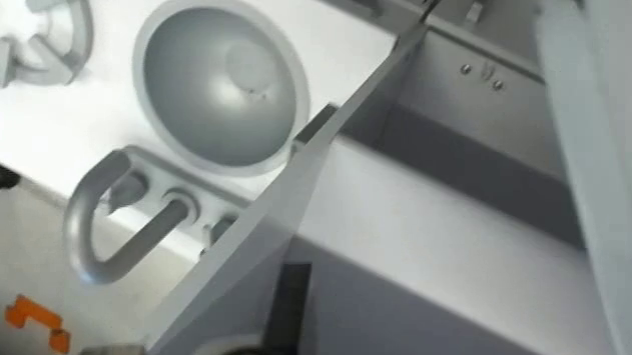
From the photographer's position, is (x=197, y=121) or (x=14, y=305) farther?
(x=14, y=305)

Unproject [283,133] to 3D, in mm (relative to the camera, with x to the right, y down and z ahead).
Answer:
(-27, -38, 644)

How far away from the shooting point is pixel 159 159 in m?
0.705

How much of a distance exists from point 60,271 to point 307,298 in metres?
1.614

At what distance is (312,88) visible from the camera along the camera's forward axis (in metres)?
0.612

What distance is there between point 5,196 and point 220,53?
1.116 metres

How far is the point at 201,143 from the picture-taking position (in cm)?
68.0

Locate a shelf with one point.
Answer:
[454, 258]

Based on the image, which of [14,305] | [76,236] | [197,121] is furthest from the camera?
[14,305]

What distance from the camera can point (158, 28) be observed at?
2.092 feet

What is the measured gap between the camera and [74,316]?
5.573 ft

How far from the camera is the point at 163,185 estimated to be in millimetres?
695

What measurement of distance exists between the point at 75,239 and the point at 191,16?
20.9cm

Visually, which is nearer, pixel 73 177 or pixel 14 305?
pixel 73 177

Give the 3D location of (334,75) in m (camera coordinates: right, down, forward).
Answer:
(0.015, -0.082, 0.600)

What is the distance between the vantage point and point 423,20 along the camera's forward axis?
0.615 metres

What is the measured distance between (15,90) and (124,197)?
16.4 cm

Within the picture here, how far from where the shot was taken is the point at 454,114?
63.2cm
